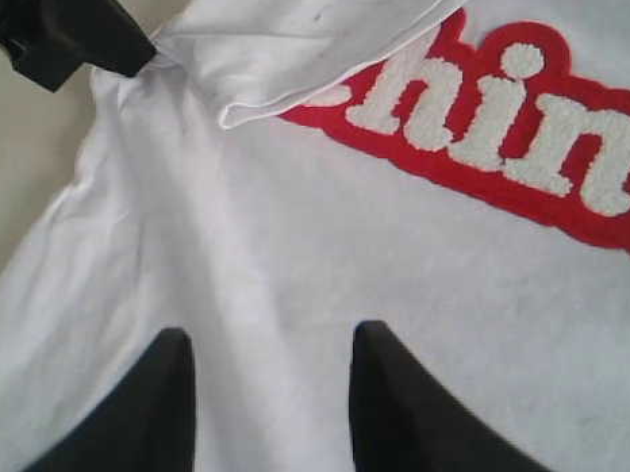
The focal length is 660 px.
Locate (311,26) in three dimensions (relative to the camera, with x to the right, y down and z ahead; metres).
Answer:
(-0.002, -0.105, 0.330)

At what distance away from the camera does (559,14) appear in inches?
12.18

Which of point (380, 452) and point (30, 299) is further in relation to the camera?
point (30, 299)

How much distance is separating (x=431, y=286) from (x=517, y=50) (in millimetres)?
116

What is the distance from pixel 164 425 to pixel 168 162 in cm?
26.0

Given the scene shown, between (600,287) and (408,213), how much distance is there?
8.0 centimetres

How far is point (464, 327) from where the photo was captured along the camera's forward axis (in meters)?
0.28

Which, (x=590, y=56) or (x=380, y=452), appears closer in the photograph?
(x=380, y=452)

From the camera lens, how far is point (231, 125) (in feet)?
1.06

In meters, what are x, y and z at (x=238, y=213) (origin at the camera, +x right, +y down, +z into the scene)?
(-0.037, -0.011, 0.320)

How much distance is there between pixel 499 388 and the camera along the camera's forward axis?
0.27m

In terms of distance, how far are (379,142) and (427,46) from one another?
5.4cm

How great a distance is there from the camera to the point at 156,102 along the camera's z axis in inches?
13.66

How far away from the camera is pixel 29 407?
31.5 centimetres

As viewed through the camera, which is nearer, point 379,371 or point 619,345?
point 379,371

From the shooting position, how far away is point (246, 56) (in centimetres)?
32.1

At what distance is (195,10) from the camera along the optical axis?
344 millimetres

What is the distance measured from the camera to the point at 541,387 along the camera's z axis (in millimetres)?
266

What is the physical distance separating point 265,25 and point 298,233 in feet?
0.36

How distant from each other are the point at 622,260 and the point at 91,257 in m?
0.24

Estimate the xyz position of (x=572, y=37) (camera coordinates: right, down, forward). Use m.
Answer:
(0.115, -0.089, 0.305)
